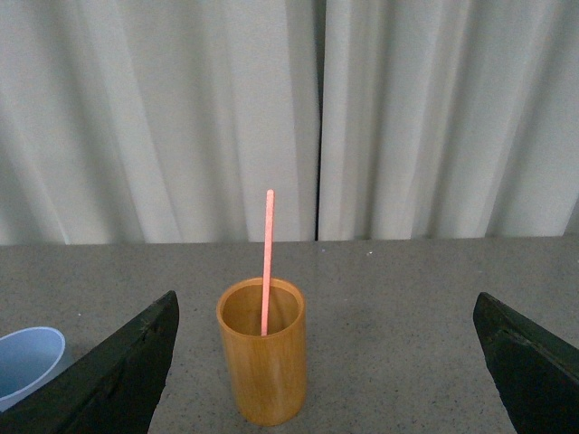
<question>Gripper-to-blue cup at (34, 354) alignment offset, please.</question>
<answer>Left by 9.8 inches, then down by 8.1 inches</answer>
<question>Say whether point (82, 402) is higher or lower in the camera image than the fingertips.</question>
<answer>Lower</answer>
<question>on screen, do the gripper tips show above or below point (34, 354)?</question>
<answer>Above</answer>
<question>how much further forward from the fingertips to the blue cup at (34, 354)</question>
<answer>Approximately 5.9 inches</answer>
